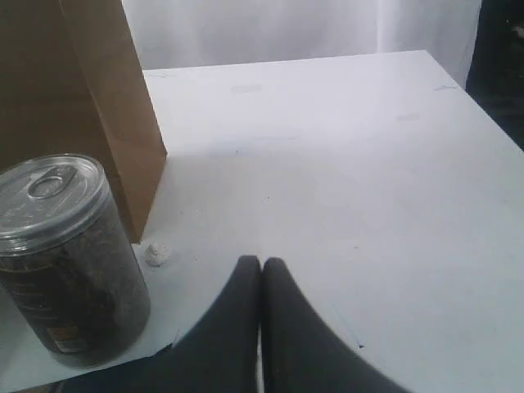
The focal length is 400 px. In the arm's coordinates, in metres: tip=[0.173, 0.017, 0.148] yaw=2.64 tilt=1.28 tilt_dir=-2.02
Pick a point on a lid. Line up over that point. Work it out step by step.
Lid: at (53, 196)
Going straight down, the gripper lands: below the picture
Gap right in the picture ≈ -0.123 m
Gap up in the picture ≈ 0.102 m
Picture right, in the arm's axes = (cos(yaw), sin(yaw)) = (cos(2.64), sin(2.64)) = (-0.877, 0.481)
Picture up, in the arm's axes = (-sin(yaw), cos(yaw)) = (-0.481, -0.877)
Move = gap right × picture right + gap up × picture up = -0.123 × (-0.877, 0.481) + 0.102 × (-0.481, -0.877) = (0.059, -0.149) m
Goal = tip + move = (0.173, 0.017) + (0.059, -0.149) = (0.232, -0.132) m
Length of the move = √(0.059² + (-0.149)²) = 0.160 m
Lined up already (within 0.02 m)? 0.160 ≥ 0.02, so no
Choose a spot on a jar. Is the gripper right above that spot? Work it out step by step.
Jar: at (71, 277)
Going straight down, the gripper lands: below the picture
Gap right in the picture ≈ -0.115 m
Gap up in the picture ≈ 0.070 m
Picture right, in the arm's axes = (cos(yaw), sin(yaw)) = (cos(2.64), sin(2.64)) = (-0.877, 0.481)
Picture up, in the arm's axes = (-sin(yaw), cos(yaw)) = (-0.481, -0.877)
Move = gap right × picture right + gap up × picture up = -0.115 × (-0.877, 0.481) + 0.070 × (-0.481, -0.877) = (0.067, -0.117) m
Goal = tip + move = (0.173, 0.017) + (0.067, -0.117) = (0.240, -0.100) m
Length of the move = √(0.067² + (-0.117)²) = 0.135 m
Lined up (within 0.02 m)? 0.135 ≥ 0.02, so no
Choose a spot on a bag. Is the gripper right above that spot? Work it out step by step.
Bag: at (75, 96)
Going straight down, the gripper lands: below the picture
Gap right in the picture ≈ -0.131 m
Gap up in the picture ≈ 0.184 m
Picture right, in the arm's axes = (cos(yaw), sin(yaw)) = (cos(2.64), sin(2.64)) = (-0.877, 0.481)
Picture up, in the arm's axes = (-sin(yaw), cos(yaw)) = (-0.481, -0.877)
Move = gap right × picture right + gap up × picture up = -0.131 × (-0.877, 0.481) + 0.184 × (-0.481, -0.877) = (0.026, -0.224) m
Goal = tip + move = (0.173, 0.017) + (0.026, -0.224) = (0.199, -0.207) m
Length of the move = √(0.026² + (-0.224)²) = 0.226 m
Lined up (within 0.02 m)? 0.226 ≥ 0.02, so no
